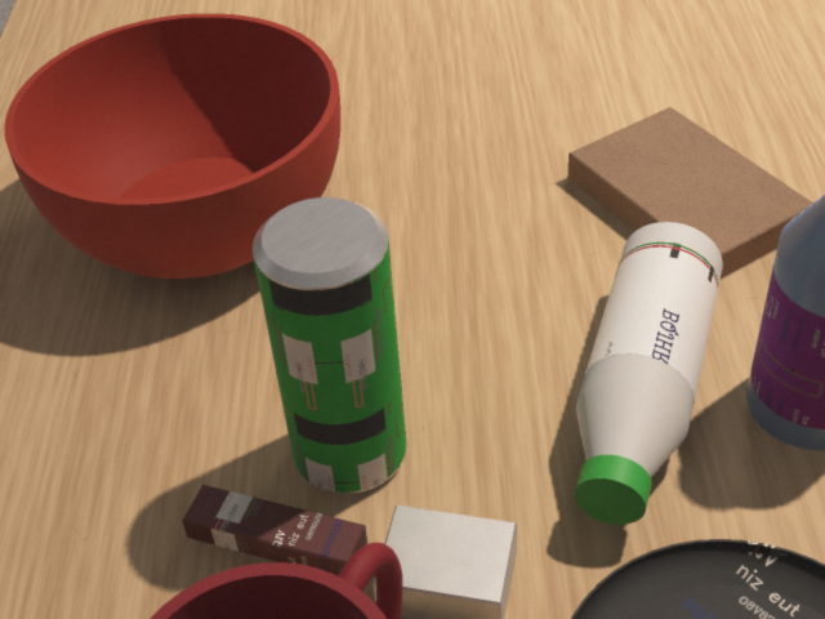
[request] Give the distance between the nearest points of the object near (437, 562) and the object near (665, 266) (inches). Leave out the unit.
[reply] 1
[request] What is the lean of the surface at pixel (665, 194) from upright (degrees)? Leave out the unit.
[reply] 90
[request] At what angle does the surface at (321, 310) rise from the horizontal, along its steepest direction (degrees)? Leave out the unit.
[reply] 90
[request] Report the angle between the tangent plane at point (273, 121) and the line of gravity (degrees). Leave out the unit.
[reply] 35
